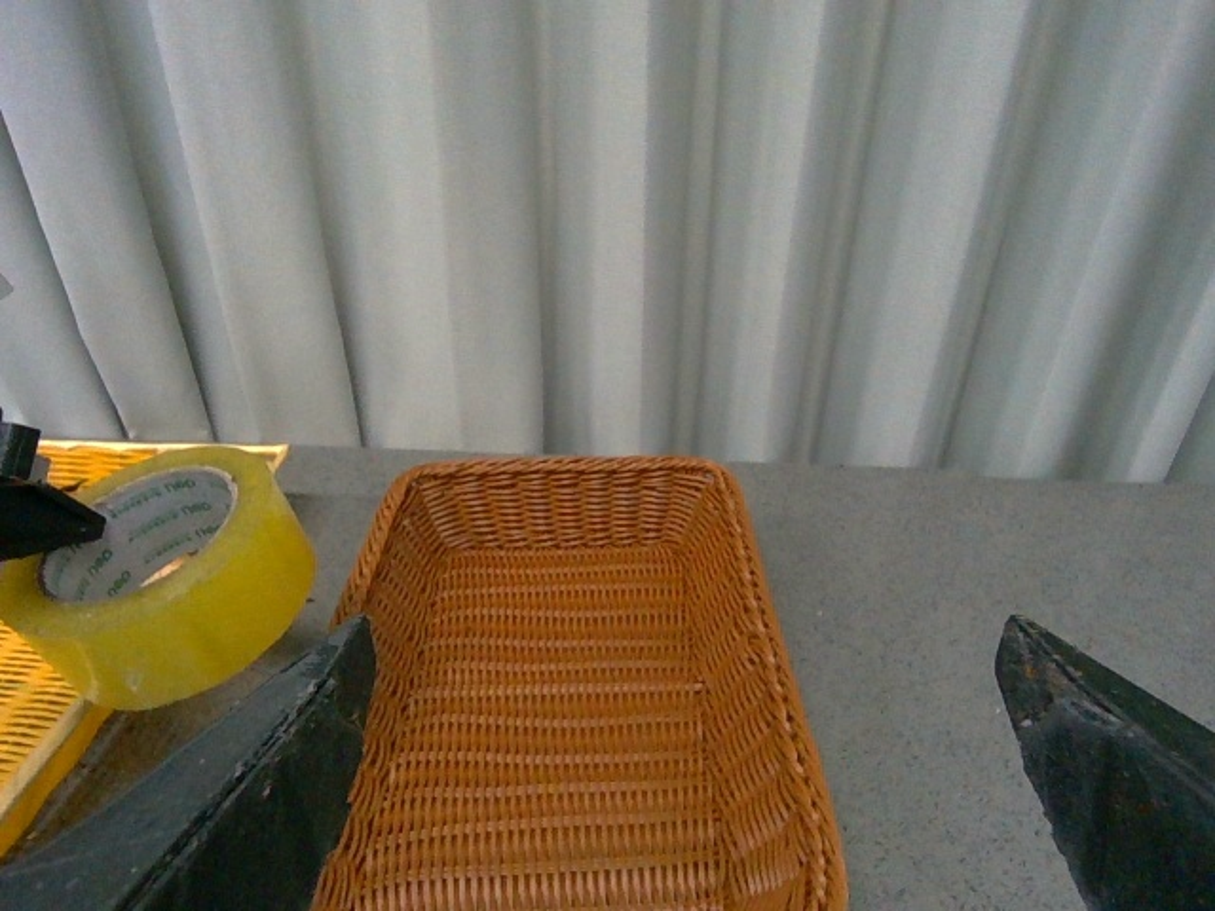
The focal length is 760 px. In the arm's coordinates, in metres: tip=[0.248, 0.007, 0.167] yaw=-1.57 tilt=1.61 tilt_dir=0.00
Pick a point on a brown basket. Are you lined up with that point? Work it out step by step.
Brown basket: at (589, 739)
Where the gripper would land if lowered vertically: below the picture
Gap right in the picture ~ -0.023 m
Gap up in the picture ~ 0.212 m
Picture right, in the arm's axes = (cos(yaw), sin(yaw)) = (cos(-1.57), sin(-1.57)) = (0.001, -1.000)
Picture up, in the arm's axes = (-sin(yaw), cos(yaw)) = (1.000, 0.001)
Move = gap right * picture right + gap up * picture up = -0.023 * (0.001, -1.000) + 0.212 * (1.000, 0.001) = (0.212, 0.023) m
Target = tip + move = (0.248, 0.007) + (0.212, 0.023) = (0.460, 0.030) m
Length of the move = sqrt(0.212**2 + 0.023**2) = 0.213 m
Lined up (within 0.02 m)? 0.213 >= 0.02, so no
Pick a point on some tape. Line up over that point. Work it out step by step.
Tape: at (154, 612)
Where the gripper would land if lowered vertically: below the picture
Gap right in the picture ~ -0.189 m
Gap up in the picture ~ 0.155 m
Picture right, in the arm's axes = (cos(yaw), sin(yaw)) = (cos(-1.57), sin(-1.57)) = (0.001, -1.000)
Picture up, in the arm's axes = (-sin(yaw), cos(yaw)) = (1.000, 0.001)
Move = gap right * picture right + gap up * picture up = -0.189 * (0.001, -1.000) + 0.155 * (1.000, 0.001) = (0.155, 0.189) m
Target = tip + move = (0.248, 0.007) + (0.155, 0.189) = (0.403, 0.196) m
Length of the move = sqrt(0.155**2 + 0.189**2) = 0.244 m
Lined up to begin with (within 0.02 m)? 0.244 >= 0.02, so no
